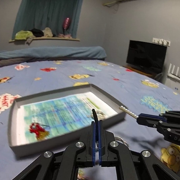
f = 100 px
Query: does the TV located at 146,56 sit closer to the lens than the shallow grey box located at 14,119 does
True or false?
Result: False
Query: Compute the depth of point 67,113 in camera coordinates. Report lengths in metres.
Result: It's about 0.280 m away.
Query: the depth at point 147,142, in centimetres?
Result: Close to 18.9 cm.
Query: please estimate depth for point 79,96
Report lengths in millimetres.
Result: Roughly 373 mm from the viewpoint.
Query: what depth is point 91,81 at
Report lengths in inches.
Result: It's about 21.0 in away.
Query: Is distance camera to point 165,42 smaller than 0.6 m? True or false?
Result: False
